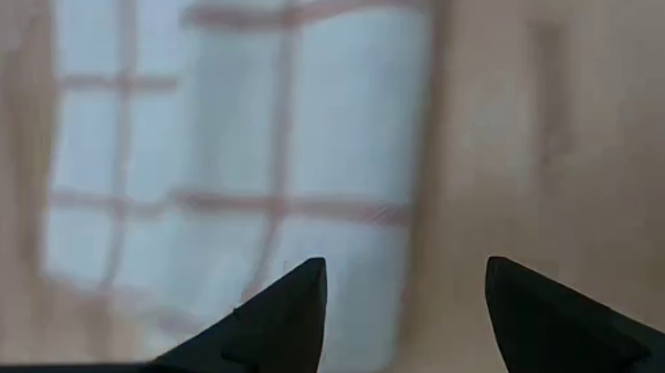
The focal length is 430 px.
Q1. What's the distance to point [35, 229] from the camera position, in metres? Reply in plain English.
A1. Point [35, 229] lies at roughly 0.250 metres from the camera.

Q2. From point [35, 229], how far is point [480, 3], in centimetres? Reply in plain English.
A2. Point [35, 229] and point [480, 3] sit about 25.4 centimetres from each other.

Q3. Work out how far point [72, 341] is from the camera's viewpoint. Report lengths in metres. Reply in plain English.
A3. From the viewpoint of this photo, point [72, 341] is 0.233 metres away.

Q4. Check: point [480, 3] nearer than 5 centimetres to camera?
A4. No.

